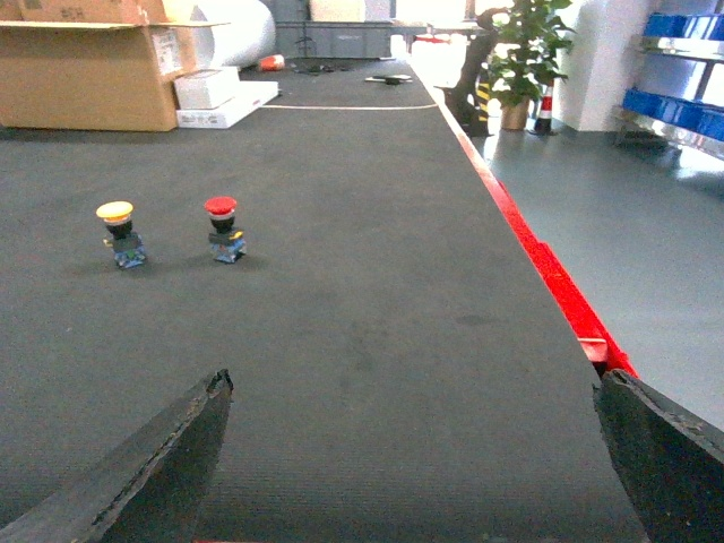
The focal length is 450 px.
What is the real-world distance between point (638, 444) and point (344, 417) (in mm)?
308

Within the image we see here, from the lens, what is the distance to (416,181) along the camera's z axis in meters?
0.883

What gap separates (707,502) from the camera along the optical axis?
0.241 feet

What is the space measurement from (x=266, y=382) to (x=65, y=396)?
0.171m

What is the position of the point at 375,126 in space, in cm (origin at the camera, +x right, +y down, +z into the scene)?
(1.7, -43.2, 126.6)

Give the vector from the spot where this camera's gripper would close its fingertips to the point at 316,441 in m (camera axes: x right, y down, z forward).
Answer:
(-0.050, 0.103, 0.254)

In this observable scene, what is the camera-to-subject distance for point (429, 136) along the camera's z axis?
1.168 meters

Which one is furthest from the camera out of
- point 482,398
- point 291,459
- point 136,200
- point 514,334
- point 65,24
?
point 65,24

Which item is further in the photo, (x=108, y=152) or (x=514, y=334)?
(x=108, y=152)

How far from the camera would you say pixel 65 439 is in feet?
1.160

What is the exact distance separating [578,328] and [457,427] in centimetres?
20.3

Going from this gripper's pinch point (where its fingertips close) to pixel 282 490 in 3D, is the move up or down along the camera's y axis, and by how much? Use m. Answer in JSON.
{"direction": "down", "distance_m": 0.129}

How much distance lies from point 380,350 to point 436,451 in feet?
0.400

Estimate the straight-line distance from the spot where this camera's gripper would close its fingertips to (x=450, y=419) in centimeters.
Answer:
29.3

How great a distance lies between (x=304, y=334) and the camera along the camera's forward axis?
46.5cm

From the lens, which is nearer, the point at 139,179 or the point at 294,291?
the point at 294,291

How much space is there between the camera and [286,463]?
342 mm

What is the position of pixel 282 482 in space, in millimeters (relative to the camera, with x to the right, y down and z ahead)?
(-63, 148, 333)

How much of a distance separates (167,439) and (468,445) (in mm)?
316

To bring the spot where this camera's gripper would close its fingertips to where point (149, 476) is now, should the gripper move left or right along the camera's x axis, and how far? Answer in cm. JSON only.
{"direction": "left", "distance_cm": 4.2}

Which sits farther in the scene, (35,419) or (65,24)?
(65,24)

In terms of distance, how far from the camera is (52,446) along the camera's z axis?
13.74 inches

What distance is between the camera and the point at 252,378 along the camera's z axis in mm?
411

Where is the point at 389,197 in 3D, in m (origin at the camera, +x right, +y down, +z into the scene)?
(0.037, -0.149, 0.810)

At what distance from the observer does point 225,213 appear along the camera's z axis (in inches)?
21.91

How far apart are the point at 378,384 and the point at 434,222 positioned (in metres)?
0.381

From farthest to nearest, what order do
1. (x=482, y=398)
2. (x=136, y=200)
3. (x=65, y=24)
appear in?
(x=65, y=24)
(x=136, y=200)
(x=482, y=398)
